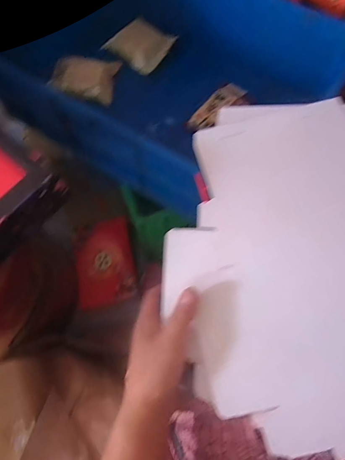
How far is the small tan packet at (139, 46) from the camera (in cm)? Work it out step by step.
Edges: (120, 29), (163, 59)
Physical span ~ 10.2 cm
Span in pixels = sqrt((163 - 120)**2 + (59 - 29)**2) = 52 px
Focal length ~ 320 px
Depth = focal length * physical span / span in pixels = 320 * 10.2 / 52 = 62.8 cm
